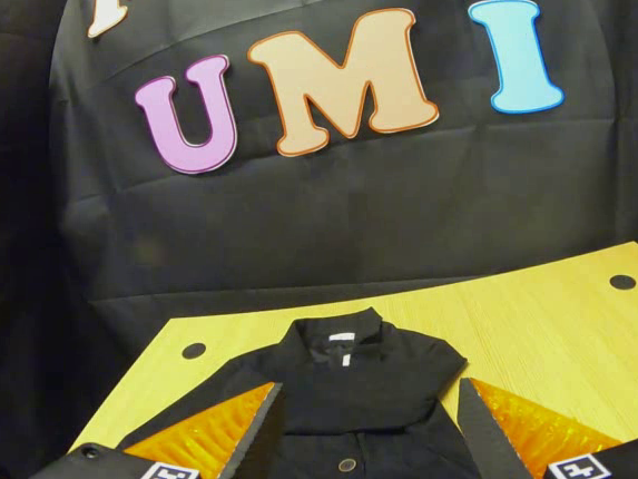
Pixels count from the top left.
Okay, the spot at [169, 438] versus the spot at [72, 412]: which one's closer to the camera? Answer: the spot at [169, 438]
hey which is further back, the spot at [247, 107] or the spot at [310, 417] Answer: the spot at [247, 107]
camera to the spot at [298, 232] distance pls Answer: about 82.6 centimetres
Camera-wise, the spot at [305, 453] or the spot at [530, 193], which is closer? Answer: the spot at [305, 453]
What's the straight distance from the spot at [305, 453] over to the spot at [530, 193]? Answer: about 68.6 centimetres
